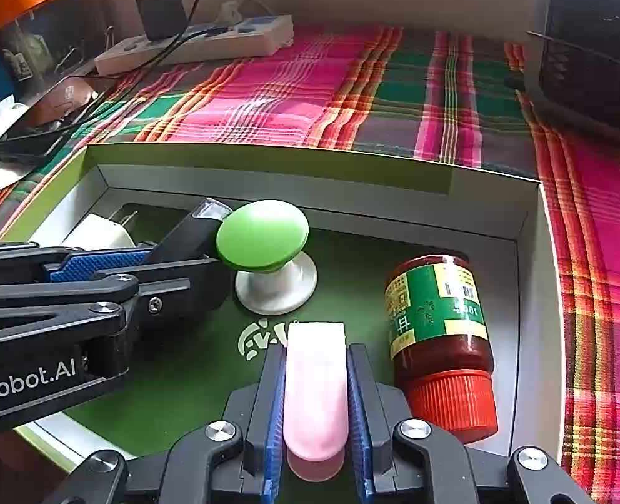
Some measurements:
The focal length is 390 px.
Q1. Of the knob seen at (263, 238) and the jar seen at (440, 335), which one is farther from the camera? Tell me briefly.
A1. The knob, I'd say.

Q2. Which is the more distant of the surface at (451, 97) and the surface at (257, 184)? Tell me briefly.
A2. the surface at (451, 97)

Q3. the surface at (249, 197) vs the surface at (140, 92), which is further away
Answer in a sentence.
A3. It's the surface at (140, 92).

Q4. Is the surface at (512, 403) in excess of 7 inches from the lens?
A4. No

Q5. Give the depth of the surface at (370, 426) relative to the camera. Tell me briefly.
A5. Approximately 3.0 inches.

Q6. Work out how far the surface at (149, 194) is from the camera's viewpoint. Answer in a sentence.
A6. I'd say 8.3 inches.

